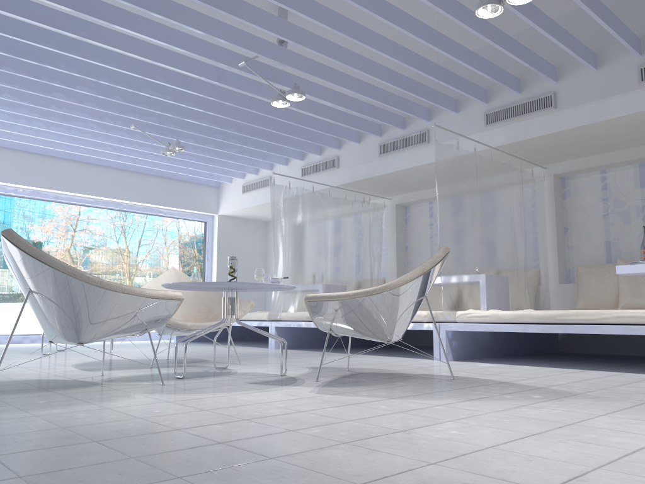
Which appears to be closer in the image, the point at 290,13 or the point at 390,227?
the point at 290,13

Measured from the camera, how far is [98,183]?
781 cm

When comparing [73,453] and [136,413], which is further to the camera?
[136,413]

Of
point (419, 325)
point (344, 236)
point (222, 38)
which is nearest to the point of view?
point (222, 38)

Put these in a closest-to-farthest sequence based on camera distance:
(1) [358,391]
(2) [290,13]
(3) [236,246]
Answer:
(1) [358,391], (2) [290,13], (3) [236,246]

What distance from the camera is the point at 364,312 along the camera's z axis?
296cm

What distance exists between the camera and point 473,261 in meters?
4.94

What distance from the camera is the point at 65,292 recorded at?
8.49ft

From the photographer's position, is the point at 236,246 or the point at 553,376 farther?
the point at 236,246

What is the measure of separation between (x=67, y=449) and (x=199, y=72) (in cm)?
408

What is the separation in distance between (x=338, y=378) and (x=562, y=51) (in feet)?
12.3

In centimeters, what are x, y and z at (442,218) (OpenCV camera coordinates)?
(101, -19, 469)

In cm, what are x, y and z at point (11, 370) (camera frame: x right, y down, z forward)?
(-200, 82, 359)

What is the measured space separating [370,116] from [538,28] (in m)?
2.13

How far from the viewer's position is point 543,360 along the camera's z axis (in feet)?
15.2

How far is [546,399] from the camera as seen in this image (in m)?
2.36

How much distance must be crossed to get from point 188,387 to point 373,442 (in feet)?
4.71

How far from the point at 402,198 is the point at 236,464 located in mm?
6473

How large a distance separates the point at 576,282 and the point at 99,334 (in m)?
4.97

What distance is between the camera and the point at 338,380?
10.00ft

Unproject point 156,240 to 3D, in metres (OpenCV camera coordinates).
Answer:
(-3.04, -0.03, 10.23)

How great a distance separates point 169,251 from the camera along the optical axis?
409 inches

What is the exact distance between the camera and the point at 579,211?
599 cm
